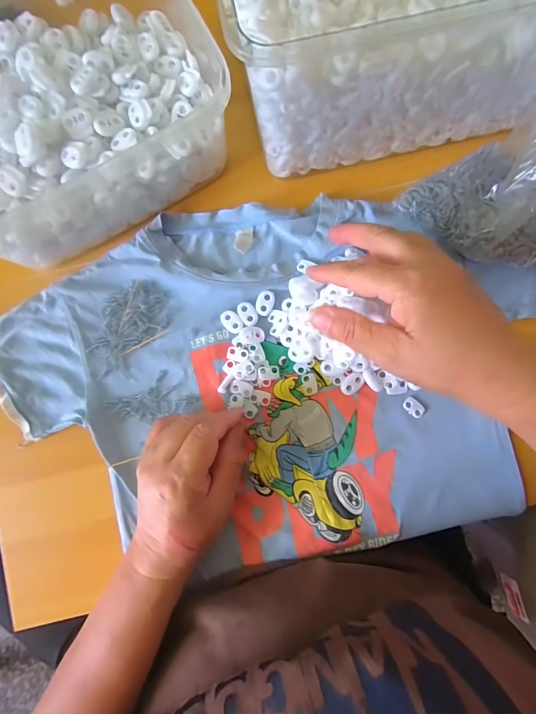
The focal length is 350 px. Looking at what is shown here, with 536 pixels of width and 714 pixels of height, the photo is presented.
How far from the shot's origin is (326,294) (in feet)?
0.952

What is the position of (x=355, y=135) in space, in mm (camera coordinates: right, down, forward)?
(70, -175, 277)

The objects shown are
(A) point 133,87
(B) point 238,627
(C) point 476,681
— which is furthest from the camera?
(A) point 133,87

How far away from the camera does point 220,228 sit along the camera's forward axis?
0.318 m

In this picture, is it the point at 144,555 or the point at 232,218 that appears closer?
the point at 144,555

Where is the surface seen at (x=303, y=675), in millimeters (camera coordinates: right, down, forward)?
(19, 168, 184)

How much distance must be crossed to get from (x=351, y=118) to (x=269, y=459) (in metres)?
0.273

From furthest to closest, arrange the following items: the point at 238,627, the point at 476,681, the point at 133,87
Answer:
the point at 133,87 > the point at 238,627 > the point at 476,681

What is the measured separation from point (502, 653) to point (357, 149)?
0.361 metres

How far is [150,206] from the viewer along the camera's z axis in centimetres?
30.6

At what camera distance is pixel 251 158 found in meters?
0.325

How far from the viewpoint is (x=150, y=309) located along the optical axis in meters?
0.312

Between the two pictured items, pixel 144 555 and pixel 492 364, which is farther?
pixel 144 555

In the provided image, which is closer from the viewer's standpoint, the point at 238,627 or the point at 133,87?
the point at 238,627

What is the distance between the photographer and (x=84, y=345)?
31.0cm

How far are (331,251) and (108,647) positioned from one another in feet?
1.122

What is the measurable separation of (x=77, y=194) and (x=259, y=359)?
0.186 m

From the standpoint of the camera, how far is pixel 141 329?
0.310 metres

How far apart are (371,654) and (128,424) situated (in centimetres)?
23.5

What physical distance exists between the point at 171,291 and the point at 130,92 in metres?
0.153

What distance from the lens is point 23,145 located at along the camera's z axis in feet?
0.822

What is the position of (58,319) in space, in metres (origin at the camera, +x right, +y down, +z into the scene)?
(-0.188, -0.034, 0.315)

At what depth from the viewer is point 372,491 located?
29.5 cm
